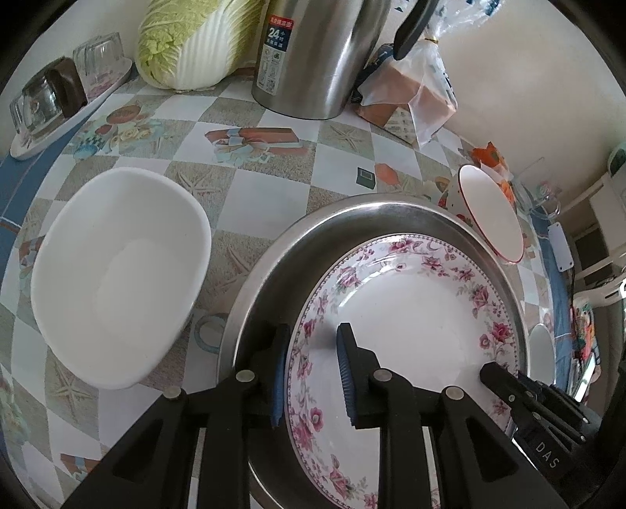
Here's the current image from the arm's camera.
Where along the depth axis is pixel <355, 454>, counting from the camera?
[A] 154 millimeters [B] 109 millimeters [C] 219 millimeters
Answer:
B
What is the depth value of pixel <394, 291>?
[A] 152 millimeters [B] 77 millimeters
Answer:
A
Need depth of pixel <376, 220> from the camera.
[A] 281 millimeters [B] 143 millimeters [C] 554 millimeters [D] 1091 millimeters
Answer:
B
